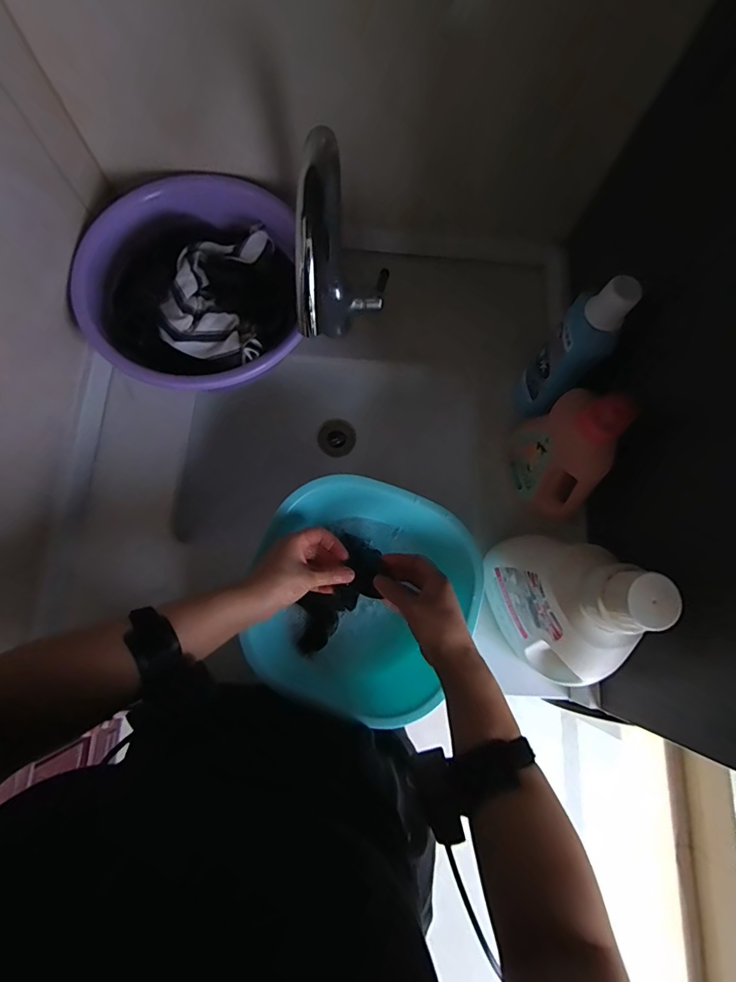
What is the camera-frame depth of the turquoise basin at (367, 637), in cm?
57.7
